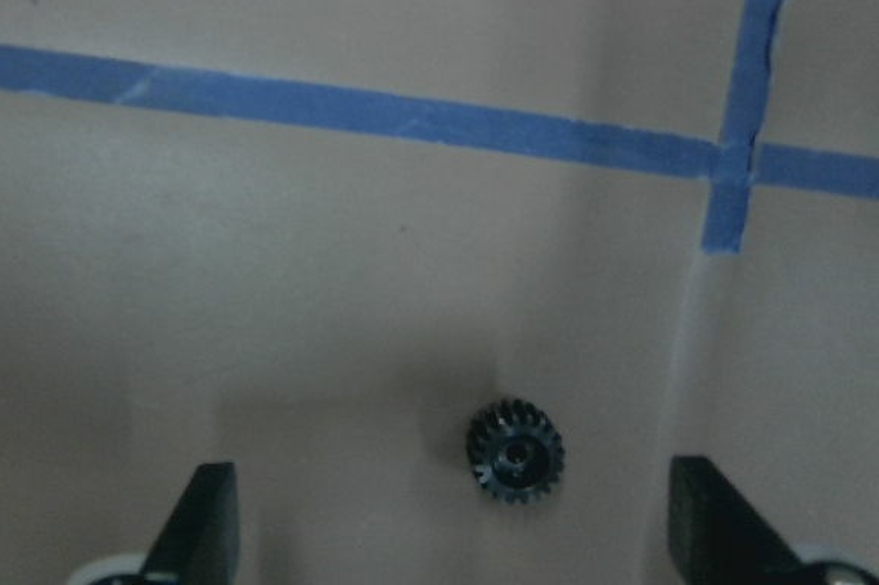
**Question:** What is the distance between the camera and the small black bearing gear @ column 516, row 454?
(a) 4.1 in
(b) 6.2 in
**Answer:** (b)

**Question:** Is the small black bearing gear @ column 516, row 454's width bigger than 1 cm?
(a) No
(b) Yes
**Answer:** (b)

